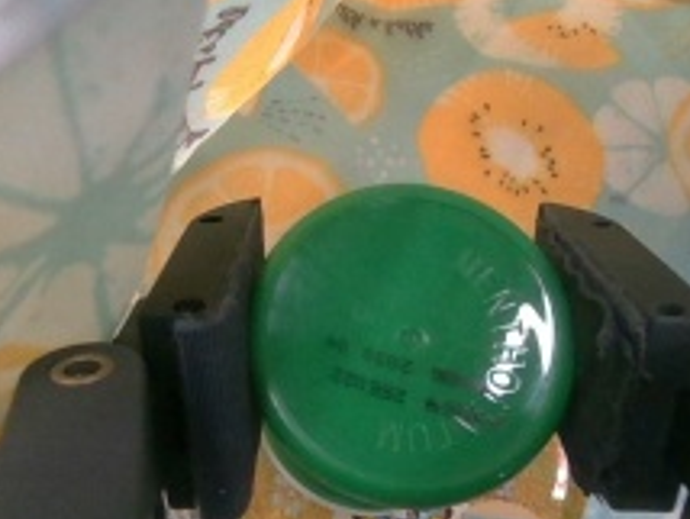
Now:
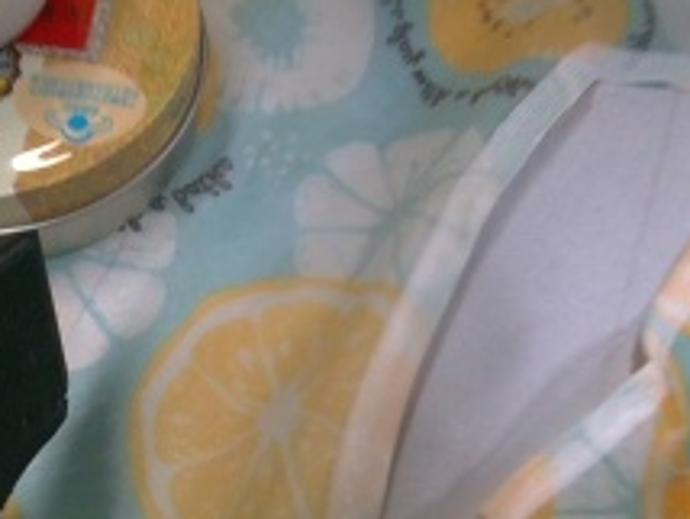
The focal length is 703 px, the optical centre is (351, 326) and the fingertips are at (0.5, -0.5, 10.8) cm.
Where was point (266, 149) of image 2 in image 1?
[606, 515]
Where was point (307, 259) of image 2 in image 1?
out of view
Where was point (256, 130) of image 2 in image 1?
[597, 501]
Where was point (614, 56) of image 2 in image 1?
out of view
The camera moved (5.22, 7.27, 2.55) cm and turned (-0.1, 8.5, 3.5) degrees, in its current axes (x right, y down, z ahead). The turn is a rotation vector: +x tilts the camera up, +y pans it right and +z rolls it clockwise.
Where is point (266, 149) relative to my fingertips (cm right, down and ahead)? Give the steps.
In image 1: (606, 515)
Lens distortion: small
Without the rotation = (606, 515) rotated by (0.1, -8.5, -3.5) degrees = (504, 494)
Parallax in y = 494 − 149 = 345 px
Pixels from centre = 494 − 326 = 168 px
Depth = (focal length × move down − pixels from centre × move ahead) / parallax = (703 × 7.27 − 168 × 2.55) / 345 = (5110.81 − 428.4) / 345 = 4682.41 / 345 = 13.6 cm
Right of the camera = (x − centre x) × depth / focal length = (266 − 351) × 13.6 / 703 = -1.6 cm
Down from the camera = (y − centre y) × depth / focal length = (149 − 326) × 13.6 / 703 = -3.4 cm
From the fingertips = (right, down, depth) − fingertips = (-1.6, -3.4, 13.6) − (0.5, -0.5, 10.8) = (-2.1, -2.9, 2.8) cm
Between the fingers? no
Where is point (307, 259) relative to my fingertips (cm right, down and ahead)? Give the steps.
In image 1: out of view, so can't triangulate
Depth by eye ≈ 12.9 cm
Right of the camera = (x − centre x) × depth / focal length = (307 − 351) × 12.9 / 703 = -0.8 cm
Down from the camera = (y − centre y) × depth / focal length = (259 − 326) × 12.9 / 703 = -1.2 cm
From the fingertips = (right, down, depth) − fingertips = (-0.8, -1.2, 12.9) − (0.5, -0.5, 10.8) = (-1.3, -0.7, 2.1) cm
Between the fingers? no
